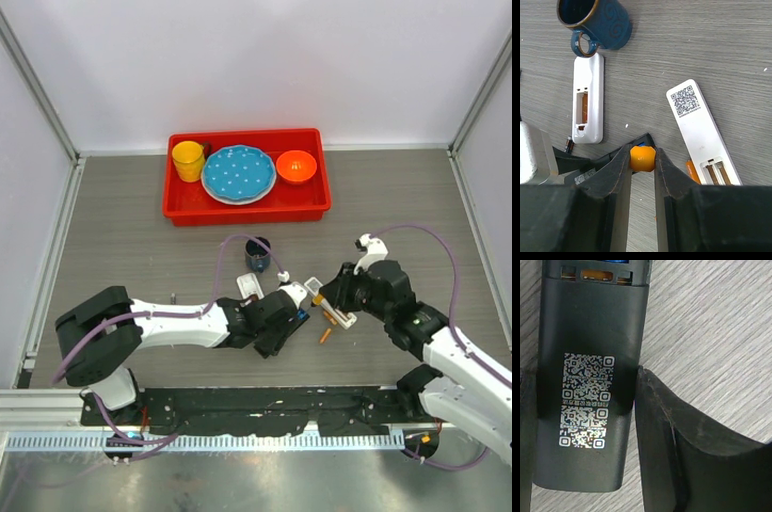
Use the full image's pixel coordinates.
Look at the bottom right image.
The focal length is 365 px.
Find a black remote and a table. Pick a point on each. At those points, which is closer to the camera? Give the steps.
Black remote: pixel (593, 316), depth: about 13.1 cm
Table: pixel (742, 312), depth: about 15.2 cm
Compare the depths: 13.1 < 15.2
Answer: black remote
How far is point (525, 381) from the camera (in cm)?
12.0
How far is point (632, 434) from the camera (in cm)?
8.0
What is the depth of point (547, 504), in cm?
9.7
